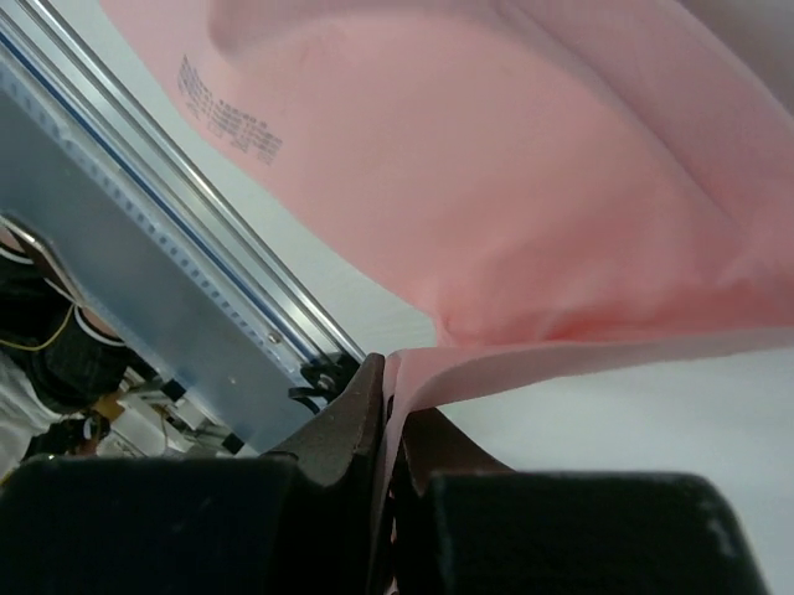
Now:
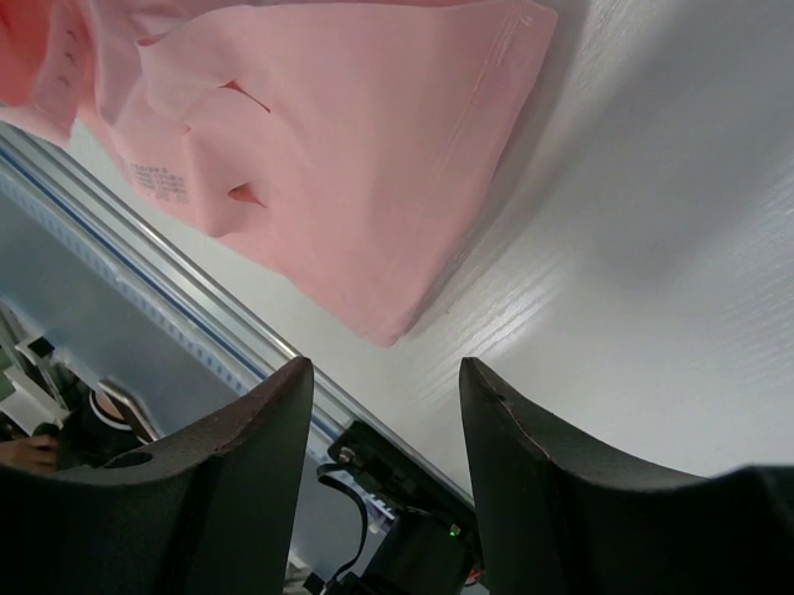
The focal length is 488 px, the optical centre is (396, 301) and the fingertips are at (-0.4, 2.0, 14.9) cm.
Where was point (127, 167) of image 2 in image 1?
[207, 101]
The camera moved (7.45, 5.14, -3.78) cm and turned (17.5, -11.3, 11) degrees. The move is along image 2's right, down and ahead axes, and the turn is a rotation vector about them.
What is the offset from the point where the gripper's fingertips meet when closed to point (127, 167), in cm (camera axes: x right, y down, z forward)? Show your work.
In image 1: (207, 101)
Lens distortion: small
Without the rotation = (207, 101) rotated by (-17.5, 11.3, -11) degrees = (302, 292)
Disparity in x = 302 - 127 = 175 px
Pixels from centre = 302 - 396 = -94 px
Depth = (focal length × move right - pixels from centre × move ahead) / disparity = (488 × 7.45 - (-94) × (-3.78)) / 175 = (3635.6 - 355.32) / 175 = 3280.28 / 175 = 18.7 cm
Right of the camera ≈ -10.5 cm
Down from the camera ≈ -5.2 cm
From the fingertips = (right, down, depth) - fingertips = (-10.5, -5.2, 18.7) - (-0.4, 2.0, 14.9) = (-10.1, -7.2, 3.8) cm
If I closed now, would that point be between the fingertips? no
